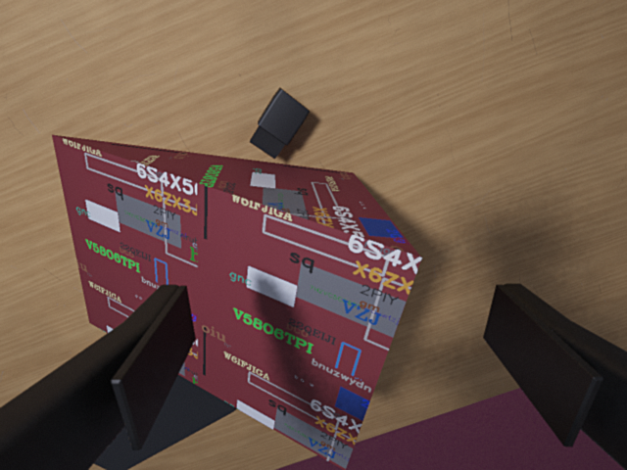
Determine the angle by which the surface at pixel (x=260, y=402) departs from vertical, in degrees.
59
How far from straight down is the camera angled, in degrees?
28
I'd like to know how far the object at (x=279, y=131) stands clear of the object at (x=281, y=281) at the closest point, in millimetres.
6
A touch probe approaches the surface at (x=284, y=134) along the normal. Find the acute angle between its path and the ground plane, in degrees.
89
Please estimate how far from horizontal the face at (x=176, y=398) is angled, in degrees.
0
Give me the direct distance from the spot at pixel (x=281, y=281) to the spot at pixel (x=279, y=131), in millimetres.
88
